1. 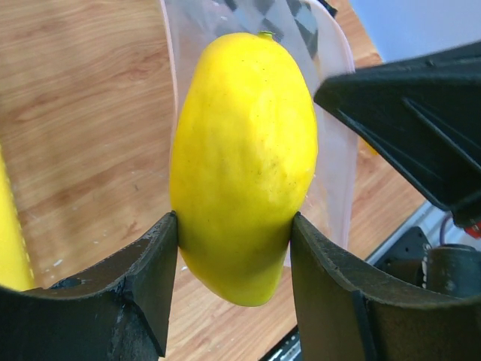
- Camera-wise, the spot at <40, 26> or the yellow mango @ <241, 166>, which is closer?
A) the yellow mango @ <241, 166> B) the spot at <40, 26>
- A) the yellow mango @ <241, 166>
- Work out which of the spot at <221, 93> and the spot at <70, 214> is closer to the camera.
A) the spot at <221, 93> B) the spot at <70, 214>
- A) the spot at <221, 93>
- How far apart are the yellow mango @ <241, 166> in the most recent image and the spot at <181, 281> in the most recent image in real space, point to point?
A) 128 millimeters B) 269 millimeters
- B) 269 millimeters
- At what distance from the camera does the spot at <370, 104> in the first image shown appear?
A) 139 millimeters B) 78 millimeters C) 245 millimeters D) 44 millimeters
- A) 139 millimeters
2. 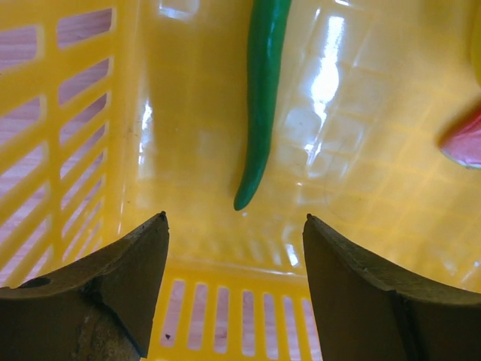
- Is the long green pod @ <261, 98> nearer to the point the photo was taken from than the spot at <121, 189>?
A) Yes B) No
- A) Yes
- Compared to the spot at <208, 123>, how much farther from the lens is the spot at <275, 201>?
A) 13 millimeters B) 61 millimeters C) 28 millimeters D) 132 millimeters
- C) 28 millimeters
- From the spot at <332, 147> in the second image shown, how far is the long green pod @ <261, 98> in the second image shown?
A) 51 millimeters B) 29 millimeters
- A) 51 millimeters
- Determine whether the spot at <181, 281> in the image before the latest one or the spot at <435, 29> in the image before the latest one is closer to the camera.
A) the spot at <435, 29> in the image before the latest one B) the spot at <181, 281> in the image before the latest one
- B) the spot at <181, 281> in the image before the latest one
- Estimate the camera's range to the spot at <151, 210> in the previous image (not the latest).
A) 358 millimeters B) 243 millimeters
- A) 358 millimeters
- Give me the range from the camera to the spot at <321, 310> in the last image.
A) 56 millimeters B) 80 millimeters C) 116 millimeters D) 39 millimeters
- C) 116 millimeters
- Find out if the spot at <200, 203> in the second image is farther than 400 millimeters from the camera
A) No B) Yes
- A) No
